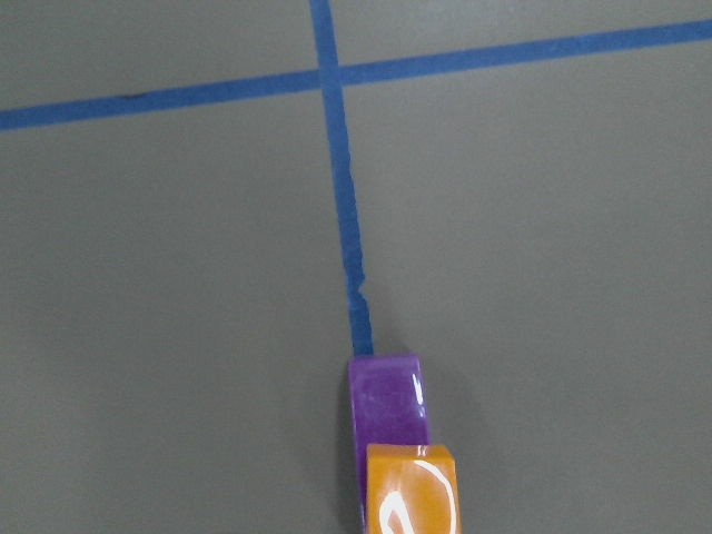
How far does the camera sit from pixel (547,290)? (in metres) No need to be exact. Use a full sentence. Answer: From where the picture was taken, pixel (547,290) is about 0.24 m away.
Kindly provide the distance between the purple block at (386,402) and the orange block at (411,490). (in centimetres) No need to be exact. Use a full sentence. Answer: Measured in 3D, the distance from the purple block at (386,402) to the orange block at (411,490) is 4 cm.
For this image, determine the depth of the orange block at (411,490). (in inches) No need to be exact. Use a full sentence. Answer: The orange block at (411,490) lies at roughly 7 in from the camera.
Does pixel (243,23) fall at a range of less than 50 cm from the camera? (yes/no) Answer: yes
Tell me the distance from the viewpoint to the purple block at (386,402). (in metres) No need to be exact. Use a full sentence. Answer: The depth of the purple block at (386,402) is 0.22 m.
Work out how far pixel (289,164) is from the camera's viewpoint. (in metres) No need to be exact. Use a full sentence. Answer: The estimated depth of pixel (289,164) from the camera is 0.25 m.
